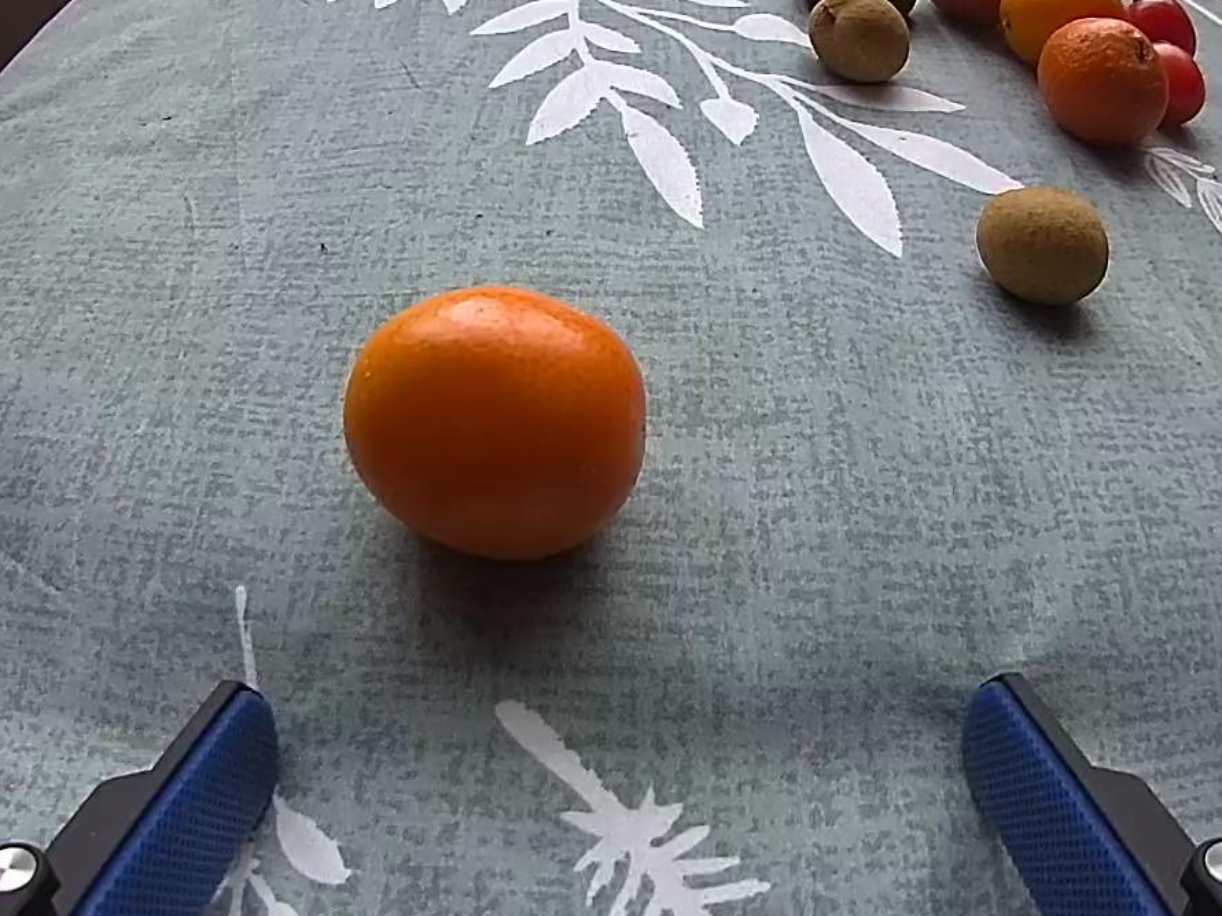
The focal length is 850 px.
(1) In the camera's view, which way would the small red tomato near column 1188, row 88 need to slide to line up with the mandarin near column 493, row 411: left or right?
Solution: left
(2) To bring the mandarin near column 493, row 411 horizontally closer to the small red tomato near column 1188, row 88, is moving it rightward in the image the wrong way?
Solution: no
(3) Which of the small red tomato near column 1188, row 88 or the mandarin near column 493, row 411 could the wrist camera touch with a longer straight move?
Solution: the small red tomato
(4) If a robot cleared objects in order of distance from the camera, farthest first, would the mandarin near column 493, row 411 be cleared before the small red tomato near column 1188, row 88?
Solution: no
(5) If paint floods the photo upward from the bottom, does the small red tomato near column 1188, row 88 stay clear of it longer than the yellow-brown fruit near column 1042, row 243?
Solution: yes
